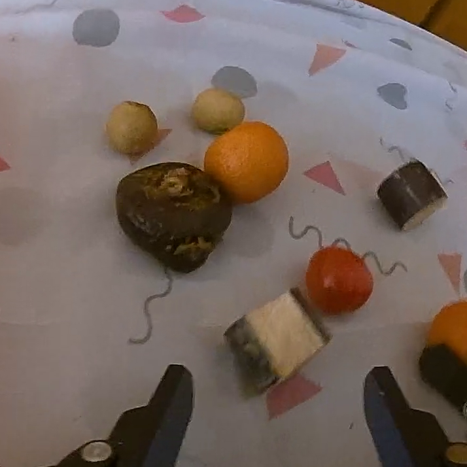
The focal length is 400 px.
Input: need width of the red tomato
A rough figure will do. Don't use digits.
Output: Three centimetres
Input: Camera distance of the dark lumpy fruit at pixel x=172, y=208? A rough figure will do. Don't use digits.
Output: Fourteen centimetres
